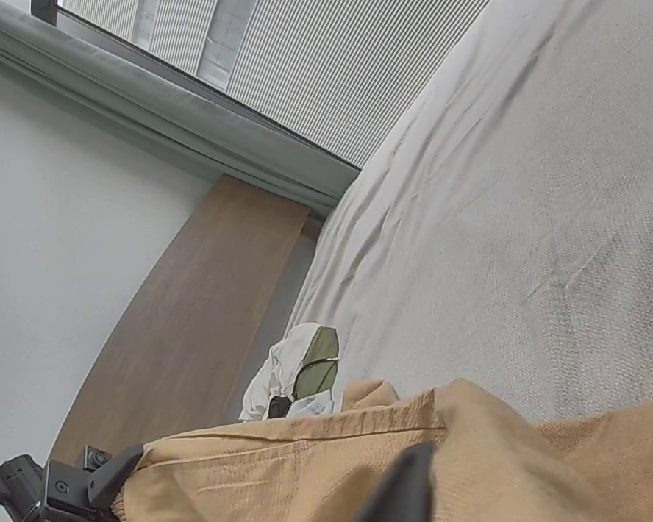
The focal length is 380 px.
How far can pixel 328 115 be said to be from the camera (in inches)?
55.90

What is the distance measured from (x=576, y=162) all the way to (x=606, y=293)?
117mm

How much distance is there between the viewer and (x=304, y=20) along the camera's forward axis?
119.5 cm

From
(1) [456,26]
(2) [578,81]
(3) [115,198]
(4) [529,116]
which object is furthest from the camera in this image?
(3) [115,198]

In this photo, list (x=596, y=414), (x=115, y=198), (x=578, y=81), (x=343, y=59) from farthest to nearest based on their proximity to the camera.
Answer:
(x=115, y=198)
(x=343, y=59)
(x=578, y=81)
(x=596, y=414)

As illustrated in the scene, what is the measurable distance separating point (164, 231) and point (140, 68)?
0.620 meters

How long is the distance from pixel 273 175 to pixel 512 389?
140.5cm

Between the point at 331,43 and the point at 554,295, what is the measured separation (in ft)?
4.226

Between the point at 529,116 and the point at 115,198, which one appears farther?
the point at 115,198

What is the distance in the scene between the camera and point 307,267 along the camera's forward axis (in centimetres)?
146.0

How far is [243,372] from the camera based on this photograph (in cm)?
114.9

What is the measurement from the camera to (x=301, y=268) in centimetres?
145.2

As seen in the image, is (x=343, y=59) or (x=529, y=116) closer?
(x=529, y=116)

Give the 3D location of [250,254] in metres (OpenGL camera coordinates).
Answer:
(-0.274, 0.022, -1.407)

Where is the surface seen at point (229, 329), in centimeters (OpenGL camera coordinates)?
(-30.6, -20.9, -121.9)

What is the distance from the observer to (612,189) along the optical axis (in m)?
0.178

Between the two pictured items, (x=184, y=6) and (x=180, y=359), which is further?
(x=184, y=6)

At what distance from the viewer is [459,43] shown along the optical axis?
902mm

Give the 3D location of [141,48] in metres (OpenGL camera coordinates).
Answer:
(-0.816, 0.845, -1.457)

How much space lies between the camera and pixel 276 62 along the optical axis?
1.337 m

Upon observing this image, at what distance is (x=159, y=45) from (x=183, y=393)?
1.300 metres

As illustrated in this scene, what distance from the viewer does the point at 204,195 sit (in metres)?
1.594

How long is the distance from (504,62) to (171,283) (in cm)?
114.6
